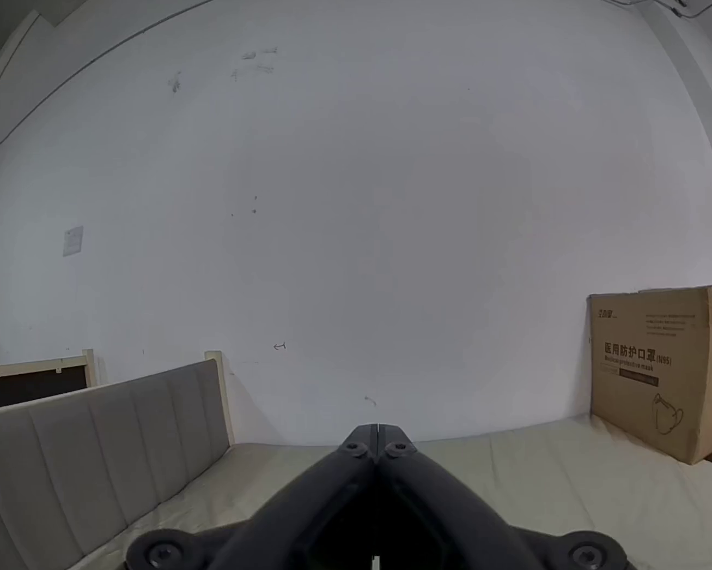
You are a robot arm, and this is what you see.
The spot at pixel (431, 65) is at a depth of 46.4 inches.
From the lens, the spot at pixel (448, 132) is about 45.0 inches away.
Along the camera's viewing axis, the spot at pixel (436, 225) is 44.1 inches out.
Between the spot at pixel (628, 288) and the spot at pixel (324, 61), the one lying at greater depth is the spot at pixel (324, 61).
